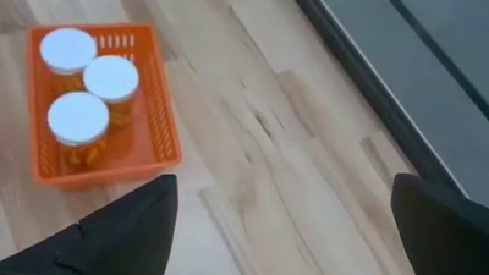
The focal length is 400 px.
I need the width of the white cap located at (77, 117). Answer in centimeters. roughly 4.4 centimeters
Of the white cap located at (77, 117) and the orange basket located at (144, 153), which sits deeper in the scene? The farther one is the orange basket.
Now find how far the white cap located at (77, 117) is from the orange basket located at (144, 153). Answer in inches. Around 3.4 inches.
